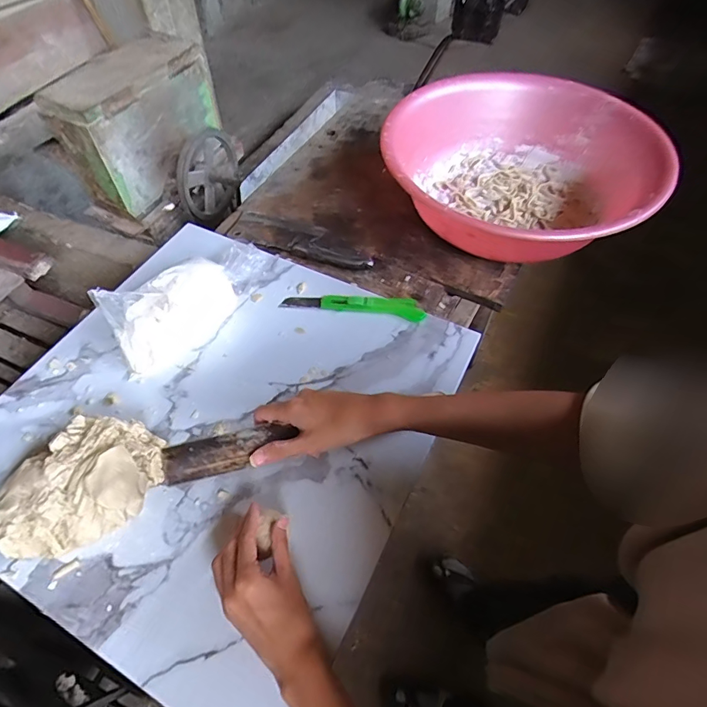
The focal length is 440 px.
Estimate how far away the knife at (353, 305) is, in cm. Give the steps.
Opposite edges: (284, 299), (427, 316)
Real size across the view ≈ 20.0 cm
Size in pixels = sqrt((427 - 284)^2 + (316 - 299)^2) = 144 px
Distance from the camera = focal length * real size / size in pixels = 440 * 20.0 / 144 = 61.1 cm
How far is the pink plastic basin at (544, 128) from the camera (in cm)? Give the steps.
Opposite edges: (383, 160), (679, 160)
Real size across the view ≈ 46.8 cm
Size in pixels = 679 - 383 = 296 px
Distance from the camera = focal length * real size / size in pixels = 440 * 46.8 / 296 = 69.6 cm
